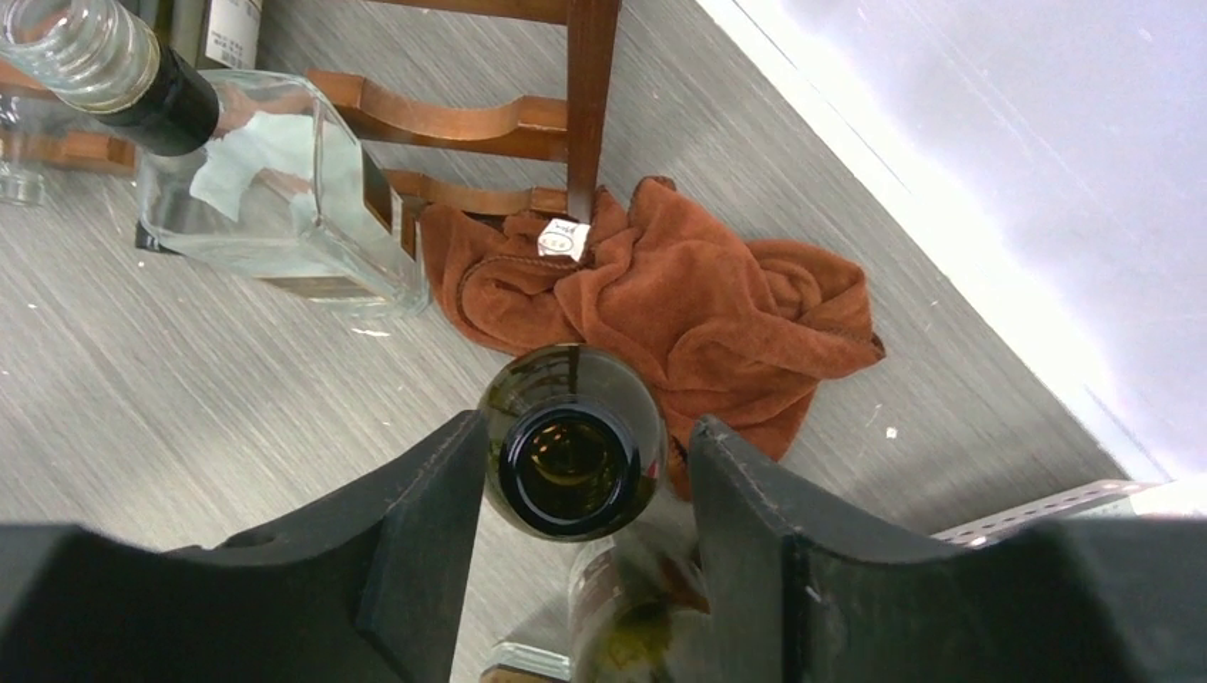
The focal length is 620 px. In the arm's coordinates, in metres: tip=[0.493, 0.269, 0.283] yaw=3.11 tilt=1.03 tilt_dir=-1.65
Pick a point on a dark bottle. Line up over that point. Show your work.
Dark bottle: pixel (575, 427)
Where the gripper would land: (583, 423)
Gap right in the picture ≈ -0.003 m
Gap up in the picture ≈ -0.002 m
Picture right, in the arm's axes = (cos(yaw), sin(yaw)) = (cos(3.11), sin(3.11)) = (-1.000, 0.032)
Picture up, in the arm's axes = (-sin(yaw), cos(yaw)) = (-0.032, -1.000)
Move = gap right × picture right + gap up × picture up = -0.003 × (-1.000, 0.032) + (-0.002) × (-0.032, -1.000) = (0.003, 0.002) m
Goal = tip + move = (0.493, 0.269) + (0.003, 0.002) = (0.496, 0.271) m
Length of the move = √(0.003² + 0.002²) = 0.004 m
Already lined up (within 0.02 m)? 0.004 < 0.02, so yes
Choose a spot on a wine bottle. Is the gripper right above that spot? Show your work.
Wine bottle: pixel (269, 199)
Where the gripper would land: (583, 423)
Gap right in the picture ≈ -0.108 m
Gap up in the picture ≈ 0.081 m
Picture right, in the arm's axes = (cos(yaw), sin(yaw)) = (cos(3.11), sin(3.11)) = (-1.000, 0.032)
Picture up, in the arm's axes = (-sin(yaw), cos(yaw)) = (-0.032, -1.000)
Move = gap right × picture right + gap up × picture up = -0.108 × (-1.000, 0.032) + 0.081 × (-0.032, -1.000) = (0.105, -0.084) m
Goal = tip + move = (0.493, 0.269) + (0.105, -0.084) = (0.598, 0.185) m
Length of the move = √(0.105² + (-0.084)²) = 0.134 m
Lined up (within 0.02 m)? 0.134 ≥ 0.02, so no
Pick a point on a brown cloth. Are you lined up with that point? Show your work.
Brown cloth: pixel (735, 320)
Where the gripper would land: (583, 423)
Gap right in the picture ≈ 0.101 m
Gap up in the picture ≈ 0.065 m
Picture right, in the arm's axes = (cos(yaw), sin(yaw)) = (cos(3.11), sin(3.11)) = (-1.000, 0.032)
Picture up, in the arm's axes = (-sin(yaw), cos(yaw)) = (-0.032, -1.000)
Move = gap right × picture right + gap up × picture up = 0.101 × (-1.000, 0.032) + 0.065 × (-0.032, -1.000) = (-0.103, -0.062) m
Goal = tip + move = (0.493, 0.269) + (-0.103, -0.062) = (0.390, 0.207) m
Length of the move = √((-0.103)² + (-0.062)²) = 0.120 m
Lined up (within 0.02 m)? 0.120 ≥ 0.02, so no
